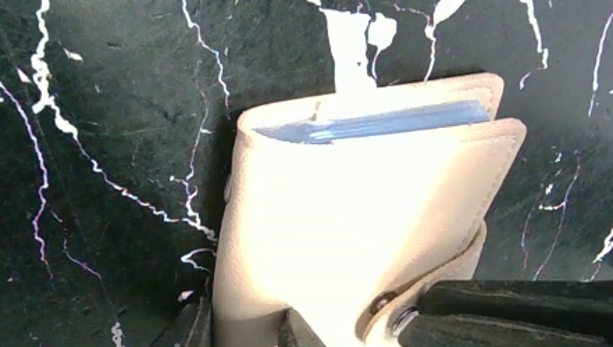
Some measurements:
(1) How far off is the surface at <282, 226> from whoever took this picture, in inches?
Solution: The camera is 5.0 in from the surface at <282, 226>.
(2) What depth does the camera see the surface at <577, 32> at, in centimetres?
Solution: 17.3 cm or so.
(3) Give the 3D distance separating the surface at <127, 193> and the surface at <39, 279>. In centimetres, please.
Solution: Roughly 2.5 cm in a straight line.
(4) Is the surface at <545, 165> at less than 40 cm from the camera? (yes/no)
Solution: Yes.
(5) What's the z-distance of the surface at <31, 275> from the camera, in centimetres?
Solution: 11.1 cm.
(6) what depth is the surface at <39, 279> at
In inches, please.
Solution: 4.5 in, roughly.
